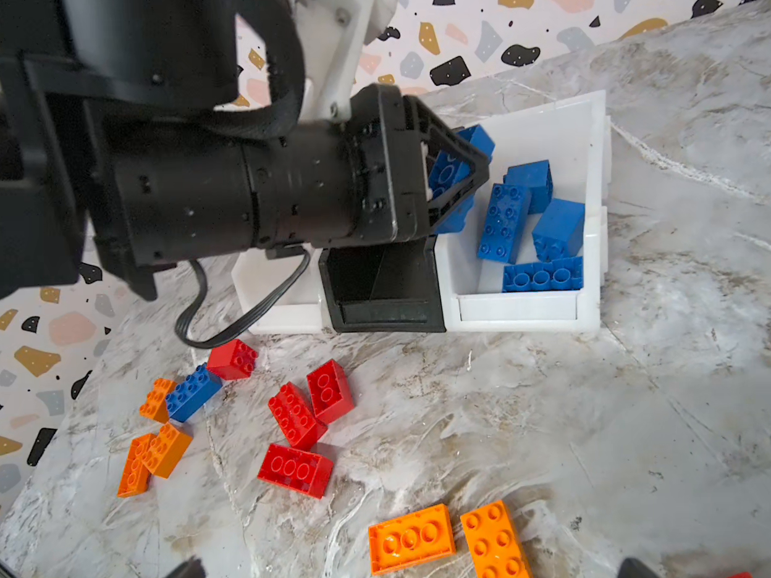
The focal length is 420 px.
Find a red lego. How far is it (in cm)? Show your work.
Location: (327, 378)
Edges: (321, 365), (337, 418)
Size in the image = sqrt((337 - 321)^2 + (418 - 365)^2) = 55 px
True size ≈ 5.5 cm
Depth = focal length * true size / size in the image = 420 * 5.5 / 55 = 42.0 cm
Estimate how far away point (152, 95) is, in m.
0.139
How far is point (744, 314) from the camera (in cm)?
28.7
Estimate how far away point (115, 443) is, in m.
0.538
